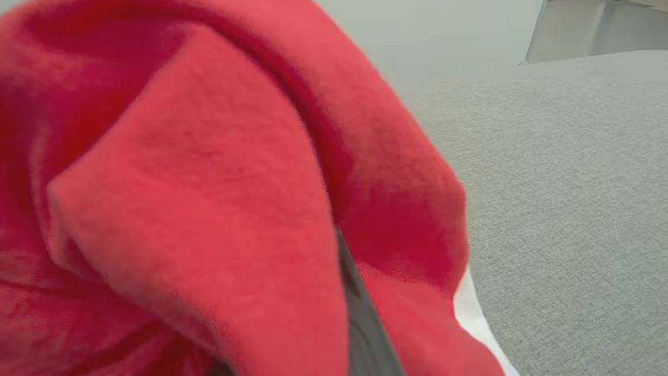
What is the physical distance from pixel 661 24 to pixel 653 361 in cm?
330.0

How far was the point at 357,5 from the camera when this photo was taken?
31.50 inches

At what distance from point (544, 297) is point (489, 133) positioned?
0.203 meters

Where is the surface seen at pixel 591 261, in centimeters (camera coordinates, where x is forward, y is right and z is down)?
(27.1, 15.7, 4.5)

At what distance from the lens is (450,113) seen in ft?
1.480

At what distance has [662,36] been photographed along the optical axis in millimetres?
2494

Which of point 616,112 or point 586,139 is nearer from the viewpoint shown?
point 586,139

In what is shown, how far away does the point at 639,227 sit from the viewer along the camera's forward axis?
0.993 feet

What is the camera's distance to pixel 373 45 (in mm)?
860

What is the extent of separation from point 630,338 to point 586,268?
0.046 meters

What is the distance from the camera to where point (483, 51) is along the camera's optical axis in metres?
1.032

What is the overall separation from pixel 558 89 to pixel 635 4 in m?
3.512

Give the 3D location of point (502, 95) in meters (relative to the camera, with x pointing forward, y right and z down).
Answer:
(0.506, 0.193, -0.106)

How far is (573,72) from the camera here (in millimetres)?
605

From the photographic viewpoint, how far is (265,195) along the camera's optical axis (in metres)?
0.071

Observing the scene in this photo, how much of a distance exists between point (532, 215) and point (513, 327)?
10.1cm

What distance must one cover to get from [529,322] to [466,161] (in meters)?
0.159

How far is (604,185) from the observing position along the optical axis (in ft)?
1.122

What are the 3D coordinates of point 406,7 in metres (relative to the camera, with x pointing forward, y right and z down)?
(0.857, 0.144, -0.359)
